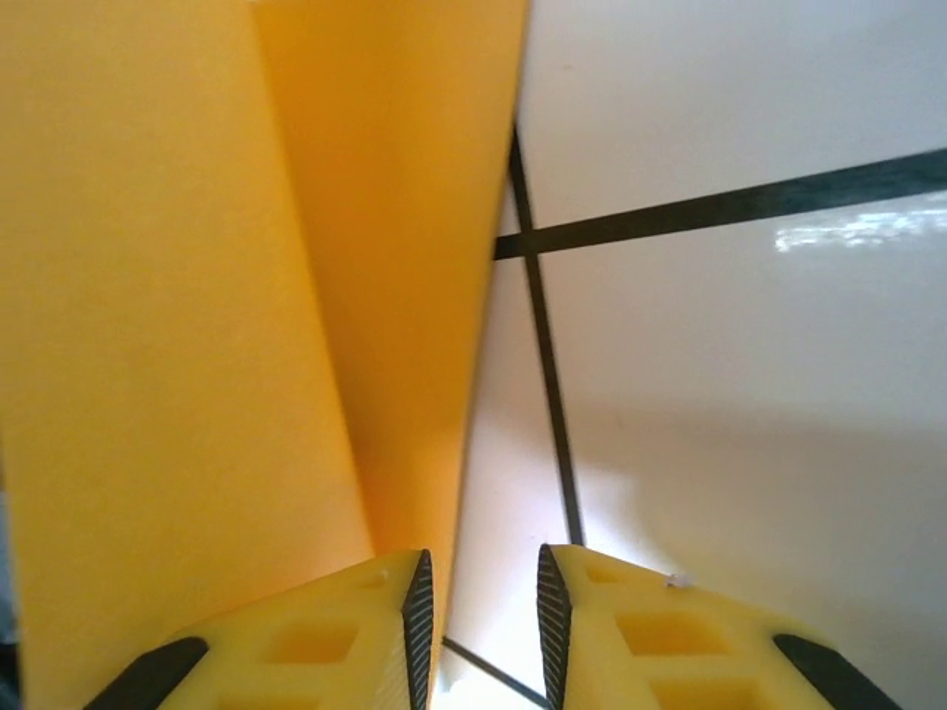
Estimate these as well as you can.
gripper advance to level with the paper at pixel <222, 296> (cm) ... 1.7
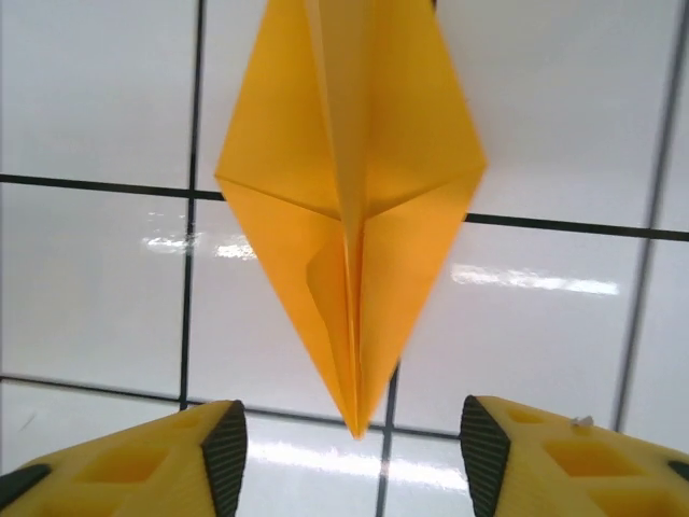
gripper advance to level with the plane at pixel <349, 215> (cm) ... 7.5
